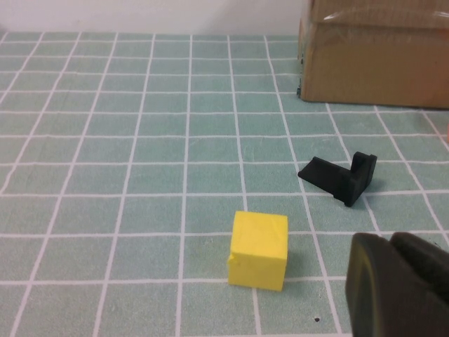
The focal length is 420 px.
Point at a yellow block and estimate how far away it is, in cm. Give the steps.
Location: (259, 250)
Edges: (254, 287), (263, 213)
Size in pixels = sqrt((263 - 254)**2 + (287 - 213)**2) = 75 px
True size ~ 4.7 cm
Distance from the camera = focal length * true size / size in pixels = 420 * 4.7 / 75 = 26.3 cm
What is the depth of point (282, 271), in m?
0.259
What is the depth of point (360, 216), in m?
0.324
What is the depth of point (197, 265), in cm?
28.9
